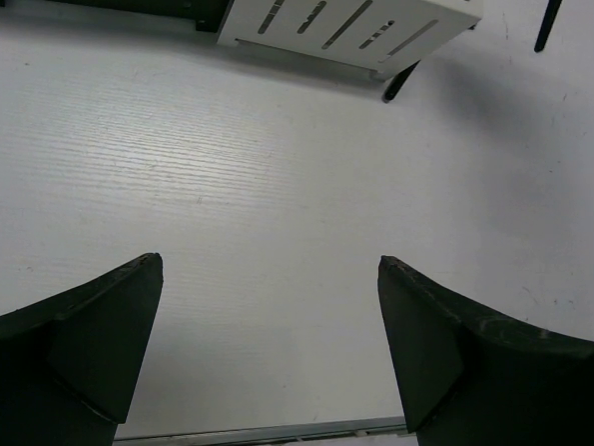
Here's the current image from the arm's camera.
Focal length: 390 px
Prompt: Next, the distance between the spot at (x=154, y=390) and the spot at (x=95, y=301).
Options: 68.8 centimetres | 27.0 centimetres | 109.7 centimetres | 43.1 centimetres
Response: 27.0 centimetres

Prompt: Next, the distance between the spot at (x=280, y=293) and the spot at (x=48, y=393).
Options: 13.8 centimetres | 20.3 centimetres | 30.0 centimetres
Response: 30.0 centimetres

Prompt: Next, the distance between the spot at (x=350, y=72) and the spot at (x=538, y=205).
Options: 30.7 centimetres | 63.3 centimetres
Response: 30.7 centimetres

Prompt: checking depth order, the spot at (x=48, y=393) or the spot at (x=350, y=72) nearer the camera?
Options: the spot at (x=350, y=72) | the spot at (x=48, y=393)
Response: the spot at (x=48, y=393)

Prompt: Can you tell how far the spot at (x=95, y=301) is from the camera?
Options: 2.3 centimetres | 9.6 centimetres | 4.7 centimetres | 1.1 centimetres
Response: 9.6 centimetres

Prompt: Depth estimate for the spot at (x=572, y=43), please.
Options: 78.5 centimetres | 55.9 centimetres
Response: 55.9 centimetres

